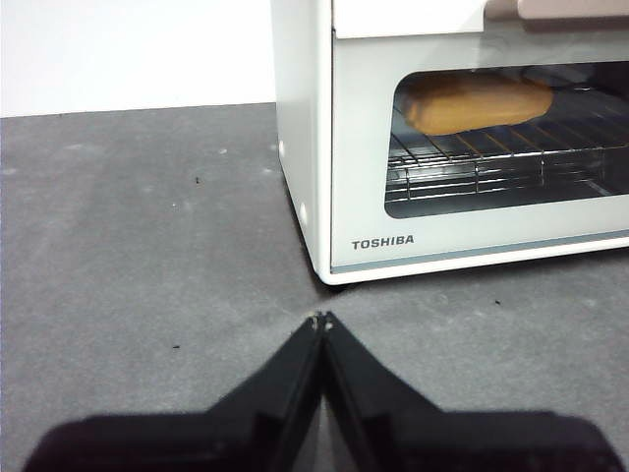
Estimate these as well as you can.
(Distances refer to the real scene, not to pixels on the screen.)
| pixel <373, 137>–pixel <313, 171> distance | 4.2 cm |
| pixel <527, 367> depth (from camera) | 26.1 cm |
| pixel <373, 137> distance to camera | 24.0 cm |
